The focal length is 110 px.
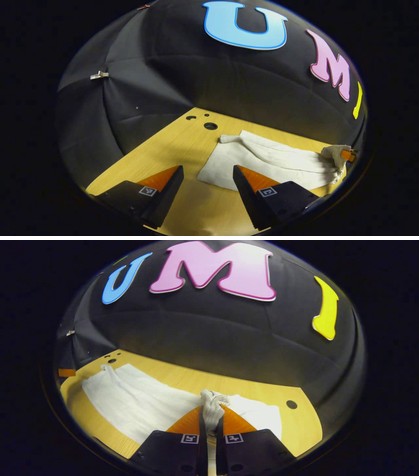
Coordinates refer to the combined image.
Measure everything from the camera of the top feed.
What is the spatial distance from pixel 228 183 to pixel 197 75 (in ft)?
1.348

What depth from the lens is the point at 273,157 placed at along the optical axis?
0.826ft

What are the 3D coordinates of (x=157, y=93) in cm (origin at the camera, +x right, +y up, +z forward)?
(-24.9, 14.9, 45.1)

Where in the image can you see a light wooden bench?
(170, 147)

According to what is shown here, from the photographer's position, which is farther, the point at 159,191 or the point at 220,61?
the point at 220,61

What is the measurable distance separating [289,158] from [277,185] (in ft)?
0.892

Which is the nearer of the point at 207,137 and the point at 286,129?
the point at 207,137

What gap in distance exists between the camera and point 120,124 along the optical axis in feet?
1.337

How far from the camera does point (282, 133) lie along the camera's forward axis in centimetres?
39.9

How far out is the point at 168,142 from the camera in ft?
0.901

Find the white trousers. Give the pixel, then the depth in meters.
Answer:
[261,160], 0.241 meters

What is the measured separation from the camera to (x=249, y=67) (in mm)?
292

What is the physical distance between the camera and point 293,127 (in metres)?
0.372

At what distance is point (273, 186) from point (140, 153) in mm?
268

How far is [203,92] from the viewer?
0.438m

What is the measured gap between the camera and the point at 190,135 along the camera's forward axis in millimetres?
329

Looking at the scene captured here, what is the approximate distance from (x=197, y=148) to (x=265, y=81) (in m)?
0.331

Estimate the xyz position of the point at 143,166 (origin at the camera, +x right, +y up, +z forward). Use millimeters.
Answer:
(-140, -113, 171)
